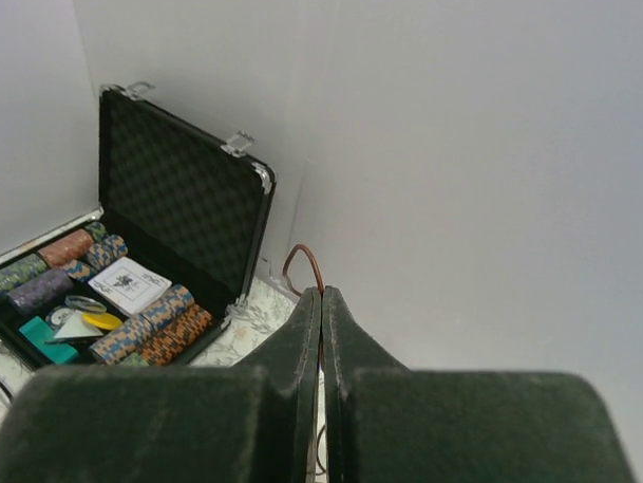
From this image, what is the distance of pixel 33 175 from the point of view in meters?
0.67

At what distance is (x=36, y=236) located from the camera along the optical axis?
0.72 m

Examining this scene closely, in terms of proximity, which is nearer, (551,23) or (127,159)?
(551,23)

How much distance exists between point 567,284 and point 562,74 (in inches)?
7.91

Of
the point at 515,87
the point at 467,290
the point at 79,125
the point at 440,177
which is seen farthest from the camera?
the point at 79,125

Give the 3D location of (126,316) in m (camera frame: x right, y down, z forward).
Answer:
(-0.263, 0.101, 0.558)

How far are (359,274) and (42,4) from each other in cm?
56.3

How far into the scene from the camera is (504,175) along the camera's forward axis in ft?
1.27

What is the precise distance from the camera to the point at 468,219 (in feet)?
1.41

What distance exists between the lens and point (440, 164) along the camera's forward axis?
0.42 m

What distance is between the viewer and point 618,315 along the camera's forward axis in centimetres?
39.1

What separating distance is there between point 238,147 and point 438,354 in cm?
37.2

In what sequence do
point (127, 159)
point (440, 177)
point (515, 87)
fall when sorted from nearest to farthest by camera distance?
point (515, 87), point (440, 177), point (127, 159)

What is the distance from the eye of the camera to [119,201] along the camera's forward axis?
65.2 cm

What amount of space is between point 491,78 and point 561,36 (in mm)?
58

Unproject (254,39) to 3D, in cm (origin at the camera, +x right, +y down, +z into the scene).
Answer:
(-7.5, -22.7, 46.5)

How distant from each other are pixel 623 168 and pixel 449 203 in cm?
15.3

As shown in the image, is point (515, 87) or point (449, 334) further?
point (449, 334)

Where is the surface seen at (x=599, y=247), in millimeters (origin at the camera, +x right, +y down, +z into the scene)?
(253, 6, 371)

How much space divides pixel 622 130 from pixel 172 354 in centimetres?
51.5

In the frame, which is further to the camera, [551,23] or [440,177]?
[440,177]

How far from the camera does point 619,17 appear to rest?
0.29m

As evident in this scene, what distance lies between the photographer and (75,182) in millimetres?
735
